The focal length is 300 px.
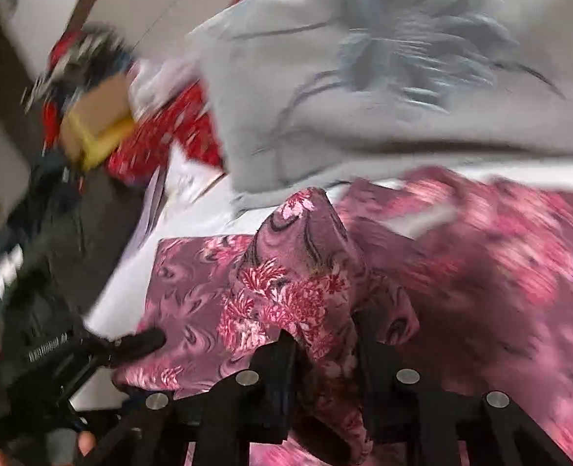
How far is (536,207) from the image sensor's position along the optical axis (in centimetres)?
14.8

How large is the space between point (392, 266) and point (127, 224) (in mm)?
599

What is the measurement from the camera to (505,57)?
0.16m

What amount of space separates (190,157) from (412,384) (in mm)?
634

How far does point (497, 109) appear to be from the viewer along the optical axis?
0.18 m

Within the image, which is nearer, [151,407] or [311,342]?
[151,407]

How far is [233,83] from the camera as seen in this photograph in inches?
12.13

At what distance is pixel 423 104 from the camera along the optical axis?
213 mm

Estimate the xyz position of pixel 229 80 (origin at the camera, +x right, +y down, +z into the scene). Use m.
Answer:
(-0.069, -0.173, 0.309)

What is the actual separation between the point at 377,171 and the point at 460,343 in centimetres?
19.0

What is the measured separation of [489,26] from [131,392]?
0.41 m

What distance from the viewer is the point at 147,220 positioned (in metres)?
0.58

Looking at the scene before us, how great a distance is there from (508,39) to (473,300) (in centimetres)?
19.8

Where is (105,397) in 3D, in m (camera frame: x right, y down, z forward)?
(-0.221, 0.188, 0.269)

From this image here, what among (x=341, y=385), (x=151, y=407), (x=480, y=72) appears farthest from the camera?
(x=480, y=72)

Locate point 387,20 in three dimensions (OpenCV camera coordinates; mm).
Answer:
(79, -182, 200)

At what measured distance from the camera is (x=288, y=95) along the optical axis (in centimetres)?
27.2

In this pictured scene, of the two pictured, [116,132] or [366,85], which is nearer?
[366,85]

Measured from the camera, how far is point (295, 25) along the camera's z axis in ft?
0.81

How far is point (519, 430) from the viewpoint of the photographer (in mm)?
42

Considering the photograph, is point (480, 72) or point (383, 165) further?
point (383, 165)

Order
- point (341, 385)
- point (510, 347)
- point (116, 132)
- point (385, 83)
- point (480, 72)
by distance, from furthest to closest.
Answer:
point (116, 132) → point (385, 83) → point (480, 72) → point (510, 347) → point (341, 385)

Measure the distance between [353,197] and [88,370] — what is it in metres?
0.24
